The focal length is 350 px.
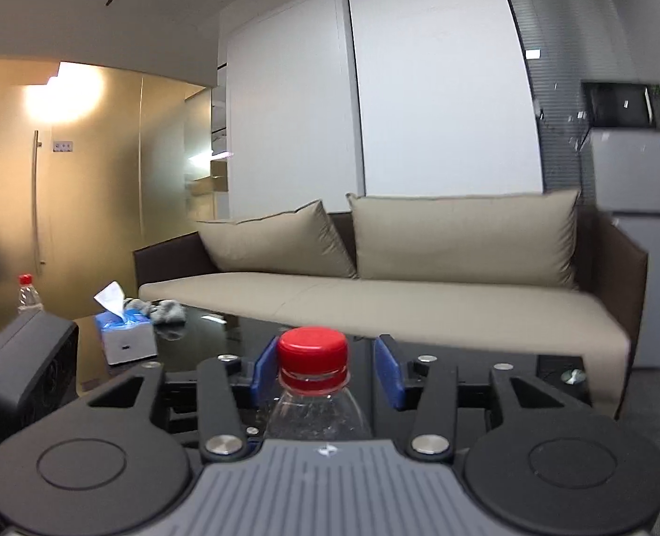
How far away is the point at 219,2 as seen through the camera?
8.266 feet

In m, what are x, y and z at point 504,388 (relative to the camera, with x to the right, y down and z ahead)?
(0.045, 0.031, 0.078)

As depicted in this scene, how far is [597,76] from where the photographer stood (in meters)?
1.455

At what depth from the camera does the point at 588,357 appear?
64.5 cm

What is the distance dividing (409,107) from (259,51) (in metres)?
1.201

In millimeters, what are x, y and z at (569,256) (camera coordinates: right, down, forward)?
(939, -38, 1136)

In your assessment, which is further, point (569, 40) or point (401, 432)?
point (569, 40)

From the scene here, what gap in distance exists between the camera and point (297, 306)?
116.6 cm

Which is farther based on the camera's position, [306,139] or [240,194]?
[240,194]

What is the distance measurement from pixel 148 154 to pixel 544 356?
348.0 cm

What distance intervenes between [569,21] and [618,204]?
141.3cm

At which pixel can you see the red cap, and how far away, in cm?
(312, 354), 12.6 cm

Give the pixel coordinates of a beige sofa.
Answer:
(377, 284)

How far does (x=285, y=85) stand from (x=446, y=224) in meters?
1.411

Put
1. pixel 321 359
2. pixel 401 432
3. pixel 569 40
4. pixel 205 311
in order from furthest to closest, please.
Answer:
1. pixel 569 40
2. pixel 205 311
3. pixel 401 432
4. pixel 321 359

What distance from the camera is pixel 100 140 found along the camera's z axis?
2481 millimetres

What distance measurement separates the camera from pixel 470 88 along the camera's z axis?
1.494 meters

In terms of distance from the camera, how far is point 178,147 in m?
3.239

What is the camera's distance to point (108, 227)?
2.678 m
